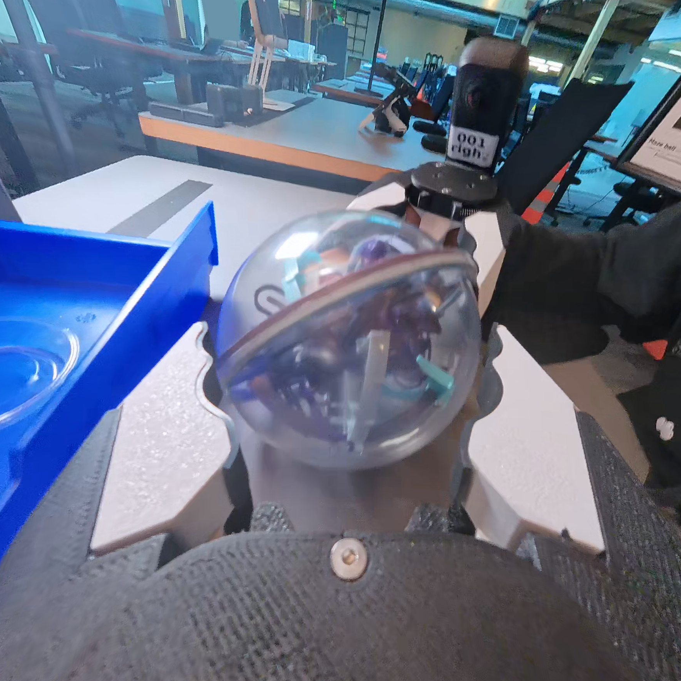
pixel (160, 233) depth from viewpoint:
43.1 cm.
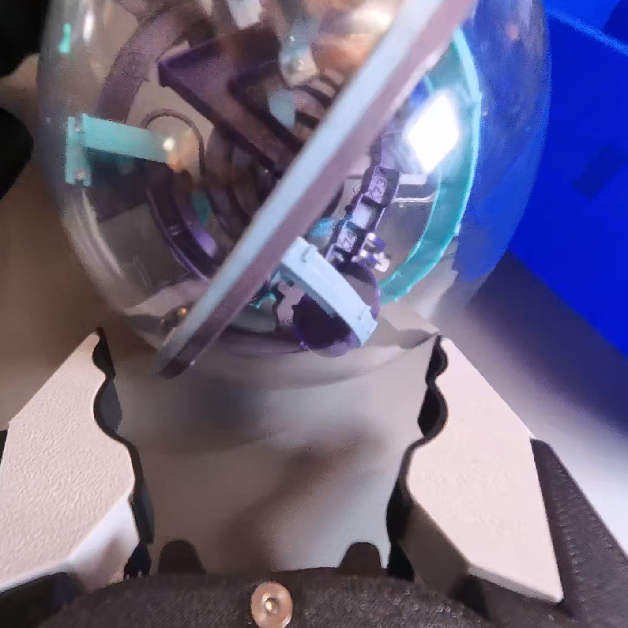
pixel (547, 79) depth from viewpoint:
10.5 cm.
